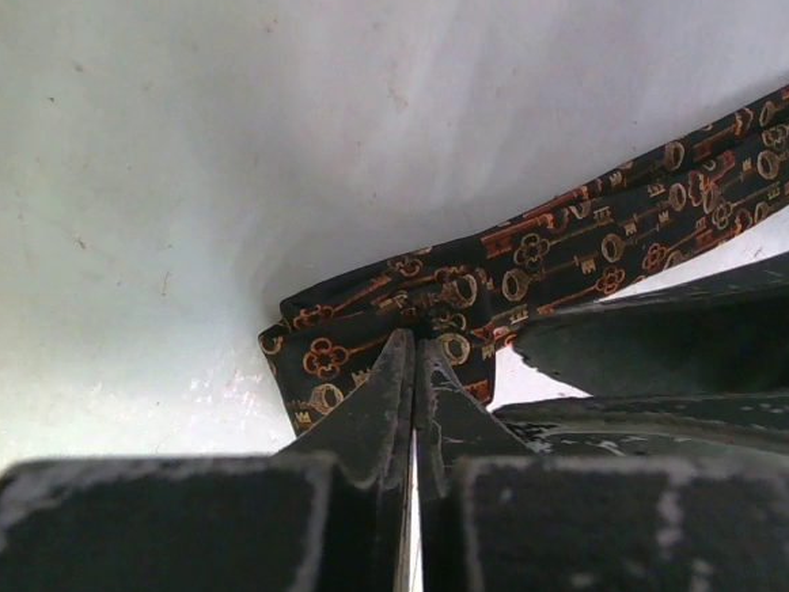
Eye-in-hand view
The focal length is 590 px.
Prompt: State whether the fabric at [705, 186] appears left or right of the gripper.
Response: Right.

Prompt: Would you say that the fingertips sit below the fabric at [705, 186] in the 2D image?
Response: Yes.

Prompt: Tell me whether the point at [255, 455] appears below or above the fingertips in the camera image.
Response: Below.

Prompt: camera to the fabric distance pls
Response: Roughly 0.198 m.

